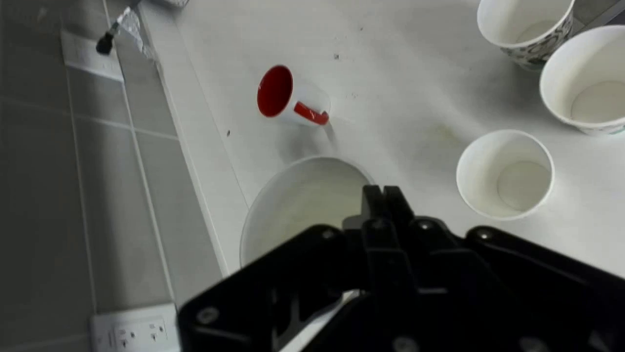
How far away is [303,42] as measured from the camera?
2.359 ft

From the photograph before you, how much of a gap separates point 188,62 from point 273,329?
1.03 meters

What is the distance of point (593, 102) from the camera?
399 millimetres

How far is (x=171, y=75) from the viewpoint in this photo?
90.6 cm

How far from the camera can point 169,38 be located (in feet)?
3.31

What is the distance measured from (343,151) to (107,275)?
40.5 centimetres

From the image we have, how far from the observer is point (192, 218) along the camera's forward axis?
2.193ft

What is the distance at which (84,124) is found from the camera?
647 mm

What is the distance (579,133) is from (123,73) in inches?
33.50

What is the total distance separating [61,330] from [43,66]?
499mm

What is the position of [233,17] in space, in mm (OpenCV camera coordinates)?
(-204, -398, 894)

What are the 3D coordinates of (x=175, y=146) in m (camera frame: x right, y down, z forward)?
(-0.298, -0.066, 0.764)

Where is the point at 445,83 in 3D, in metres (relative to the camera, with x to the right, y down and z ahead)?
(0.187, -0.135, 0.516)

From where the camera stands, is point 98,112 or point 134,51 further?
point 134,51

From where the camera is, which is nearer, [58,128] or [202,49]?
[58,128]

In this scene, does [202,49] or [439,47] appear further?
[202,49]

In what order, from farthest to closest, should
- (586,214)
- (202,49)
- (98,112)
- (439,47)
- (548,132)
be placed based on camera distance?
(202,49) > (98,112) > (439,47) > (548,132) > (586,214)

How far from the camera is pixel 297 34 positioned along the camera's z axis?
735 millimetres

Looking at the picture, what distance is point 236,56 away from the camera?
0.87 meters

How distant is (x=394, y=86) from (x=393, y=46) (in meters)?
0.07

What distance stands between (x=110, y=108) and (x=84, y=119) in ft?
0.23

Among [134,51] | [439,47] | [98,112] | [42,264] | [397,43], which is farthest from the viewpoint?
[134,51]

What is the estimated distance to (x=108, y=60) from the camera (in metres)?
0.79
